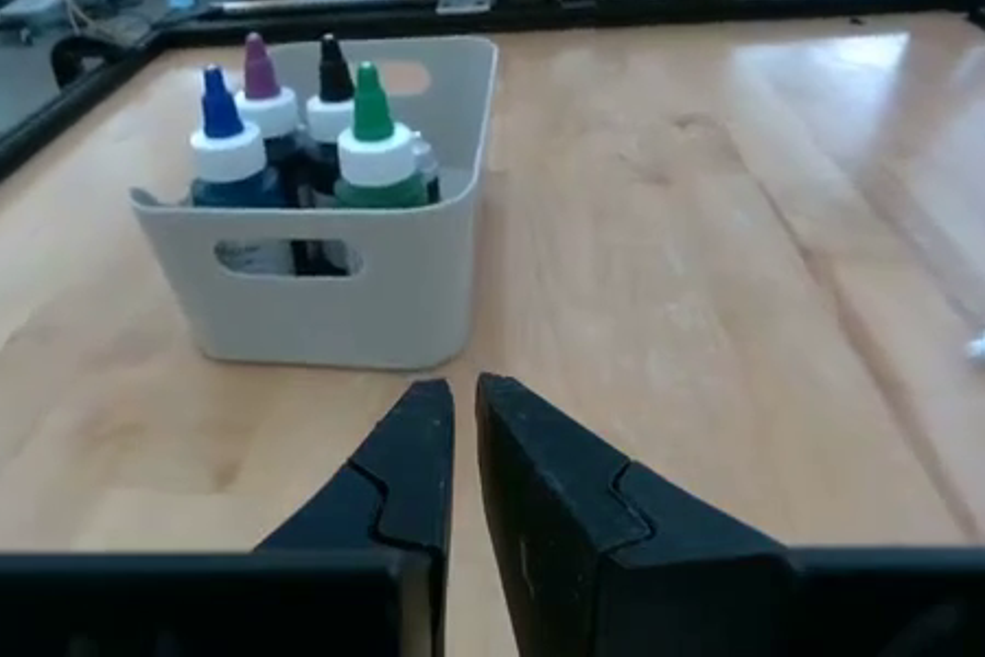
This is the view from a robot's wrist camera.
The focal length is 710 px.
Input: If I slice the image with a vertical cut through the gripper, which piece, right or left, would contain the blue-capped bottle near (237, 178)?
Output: left
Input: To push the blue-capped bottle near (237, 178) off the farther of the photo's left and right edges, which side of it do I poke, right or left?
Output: left
